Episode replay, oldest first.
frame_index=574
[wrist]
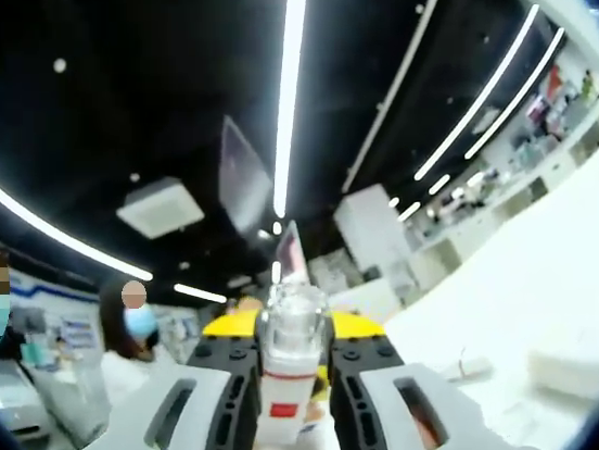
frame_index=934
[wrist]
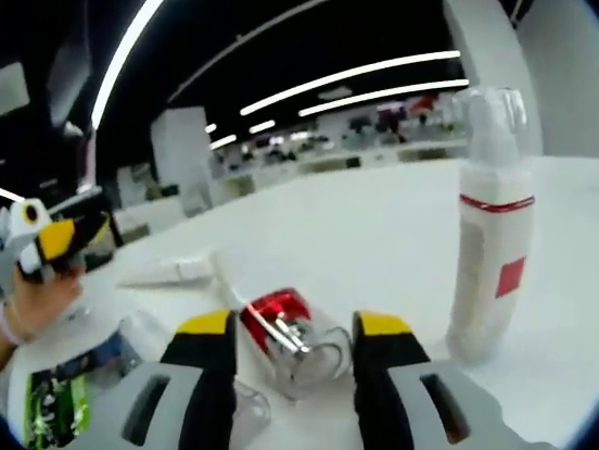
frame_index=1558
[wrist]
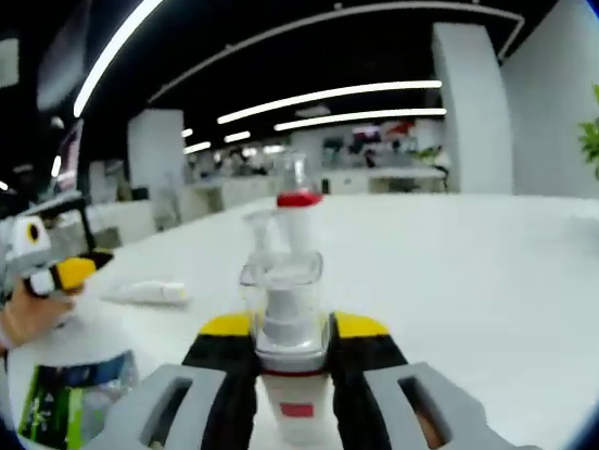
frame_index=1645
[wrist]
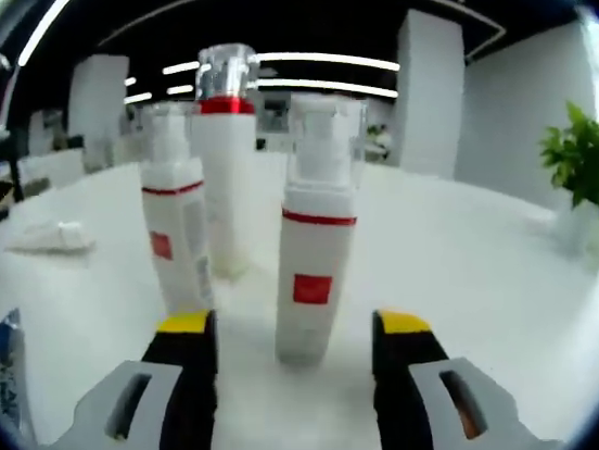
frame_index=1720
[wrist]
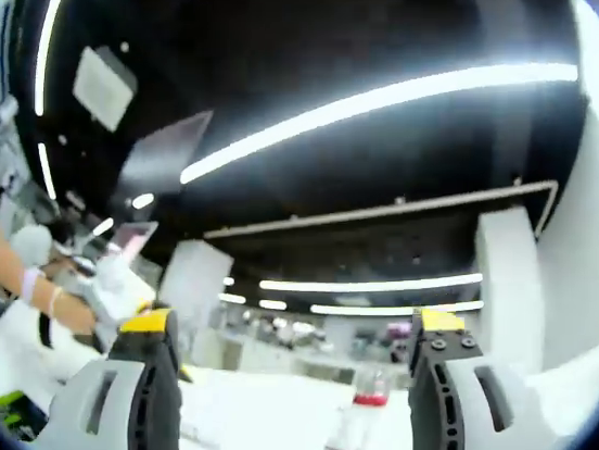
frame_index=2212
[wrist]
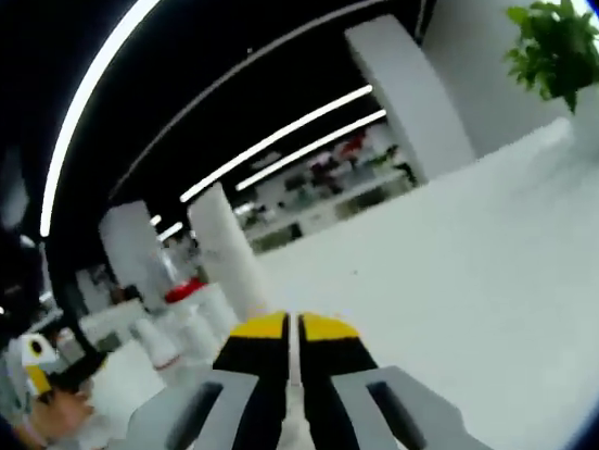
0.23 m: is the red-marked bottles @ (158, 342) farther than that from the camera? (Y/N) N
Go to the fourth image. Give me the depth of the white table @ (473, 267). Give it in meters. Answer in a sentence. The white table @ (473, 267) is at a depth of 0.2 m.
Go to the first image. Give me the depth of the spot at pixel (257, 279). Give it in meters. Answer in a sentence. The spot at pixel (257, 279) appears at a camera distance of 5.8 m.
